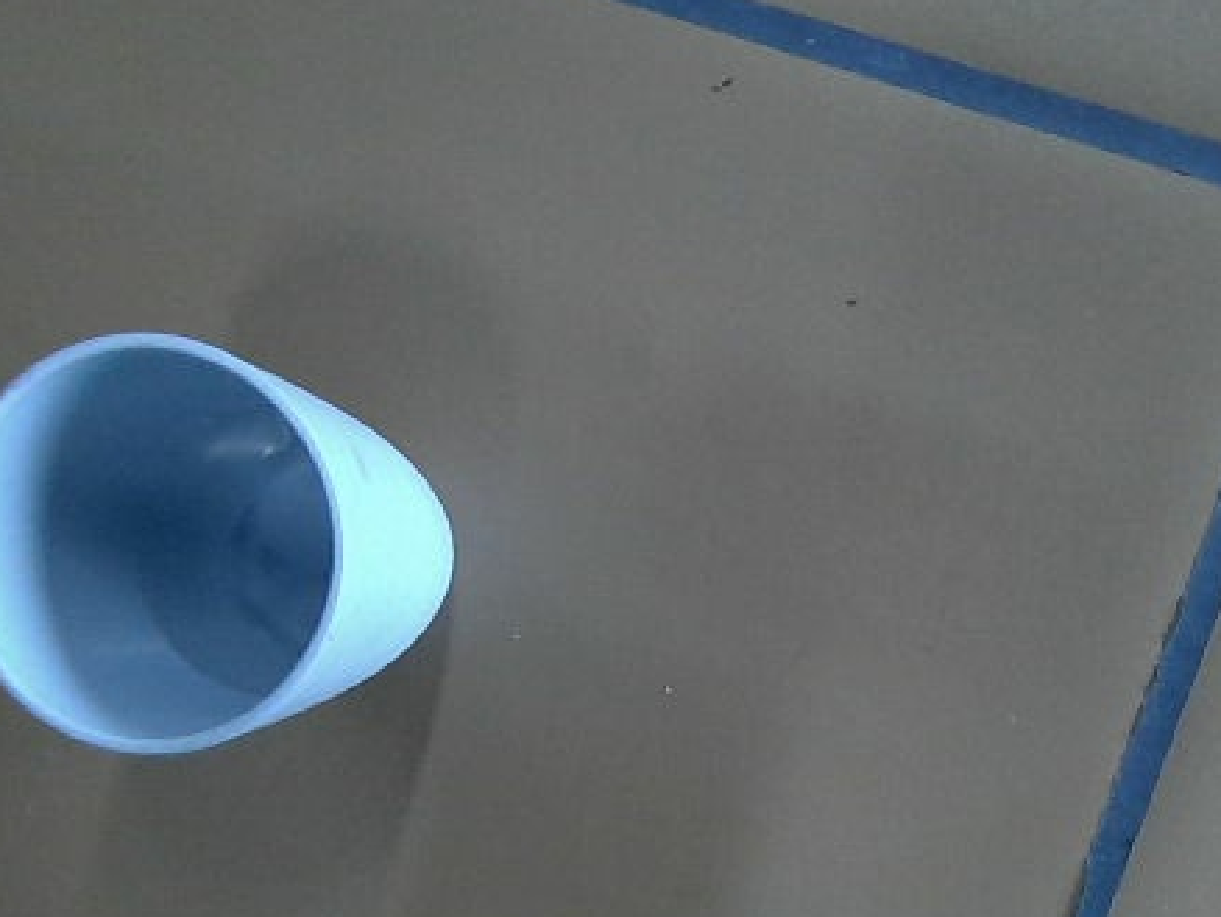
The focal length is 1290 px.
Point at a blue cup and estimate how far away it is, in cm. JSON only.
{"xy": [190, 550], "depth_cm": 31.5}
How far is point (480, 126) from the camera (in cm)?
33.8
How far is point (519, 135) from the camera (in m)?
0.337
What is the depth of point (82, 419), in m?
0.263
